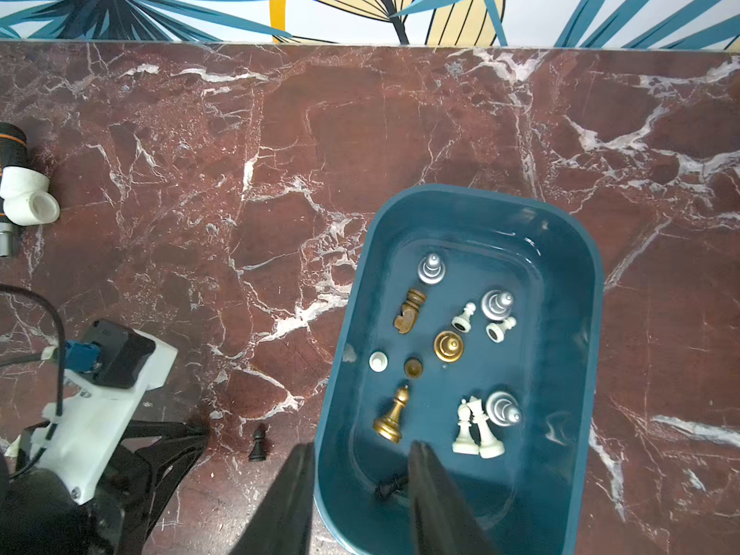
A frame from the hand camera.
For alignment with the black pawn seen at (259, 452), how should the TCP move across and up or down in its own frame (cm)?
The gripper should go 8.9cm to the left and 16.3cm down.

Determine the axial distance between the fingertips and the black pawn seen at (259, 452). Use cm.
That'd be 12.2cm.

